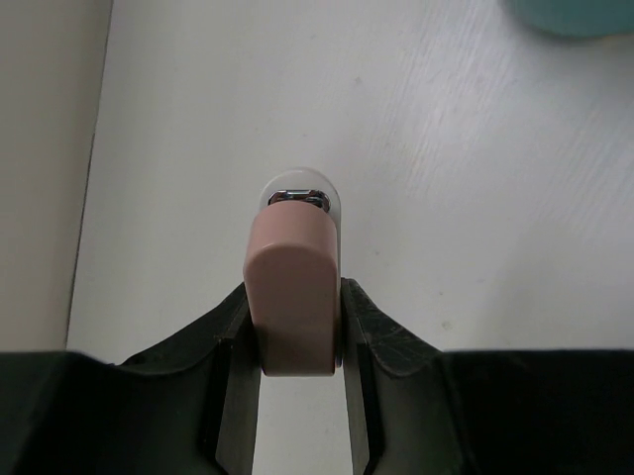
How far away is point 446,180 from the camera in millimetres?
303

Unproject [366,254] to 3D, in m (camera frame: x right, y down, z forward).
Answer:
(0.041, 0.010, 0.347)

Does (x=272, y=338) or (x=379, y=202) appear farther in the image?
(x=379, y=202)

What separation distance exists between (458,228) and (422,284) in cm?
5.5

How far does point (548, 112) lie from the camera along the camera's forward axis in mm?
262

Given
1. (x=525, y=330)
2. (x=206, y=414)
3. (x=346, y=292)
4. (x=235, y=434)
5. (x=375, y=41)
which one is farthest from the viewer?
(x=375, y=41)

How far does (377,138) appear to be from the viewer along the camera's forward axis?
329mm

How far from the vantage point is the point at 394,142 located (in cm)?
32.2

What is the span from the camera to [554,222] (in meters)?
0.268

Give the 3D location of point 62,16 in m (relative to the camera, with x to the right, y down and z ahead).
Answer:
(-0.322, -0.285, 0.481)

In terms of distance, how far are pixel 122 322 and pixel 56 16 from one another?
0.410 m

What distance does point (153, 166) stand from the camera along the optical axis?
491 mm

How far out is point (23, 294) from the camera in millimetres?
602

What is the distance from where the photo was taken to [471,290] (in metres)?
0.302

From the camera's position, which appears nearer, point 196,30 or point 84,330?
point 196,30

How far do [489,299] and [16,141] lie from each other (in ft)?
1.945

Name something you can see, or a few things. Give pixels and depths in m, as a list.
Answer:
- pinkish block (292,287): 0.090 m

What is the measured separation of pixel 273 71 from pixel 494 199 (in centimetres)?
23.9
